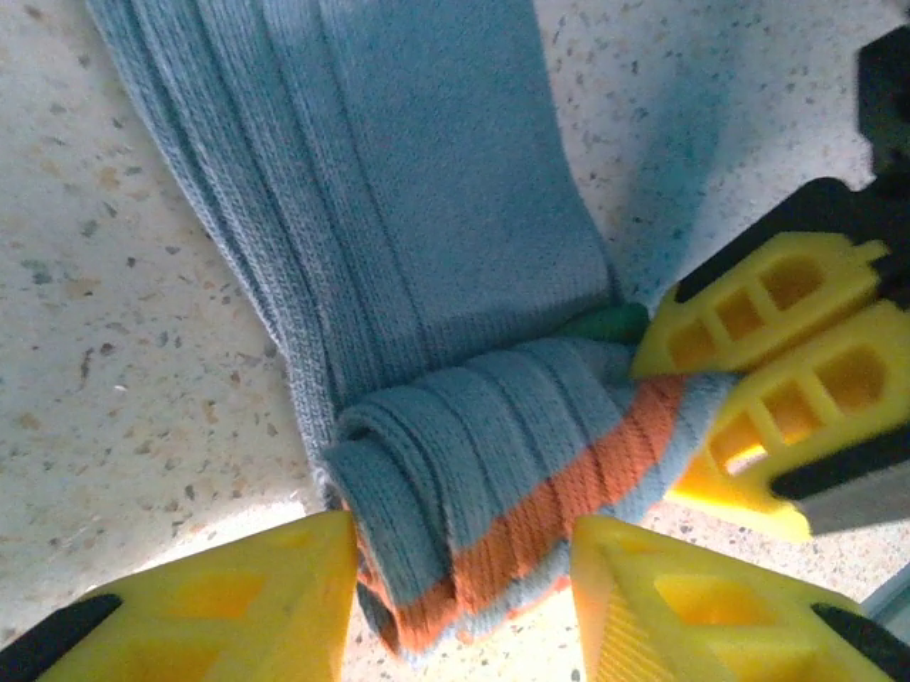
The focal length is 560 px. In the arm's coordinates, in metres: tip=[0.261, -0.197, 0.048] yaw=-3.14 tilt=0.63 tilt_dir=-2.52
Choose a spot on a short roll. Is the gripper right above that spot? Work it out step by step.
Short roll: at (485, 471)
Spot straight below the gripper: (462, 543)
Gap right in the picture ≈ 0.004 m
Gap up in the picture ≈ 0.013 m
Picture right, in the arm's axes = (cos(yaw), sin(yaw)) = (cos(-3.14), sin(-3.14)) = (-1.000, -0.002)
Picture up, in the arm's axes = (-sin(yaw), cos(yaw)) = (0.002, -1.000)
Move = gap right * picture right + gap up * picture up = 0.004 * (-1.000, -0.002) + 0.013 * (0.002, -1.000) = (-0.004, -0.013) m
Goal = tip + move = (0.261, -0.197) + (-0.004, -0.013) = (0.257, -0.210) m
Distance to move = sqrt((-0.004)^2 + (-0.013)^2) = 0.014 m
Lined up (within 0.02 m)? 0.014 < 0.02, so yes
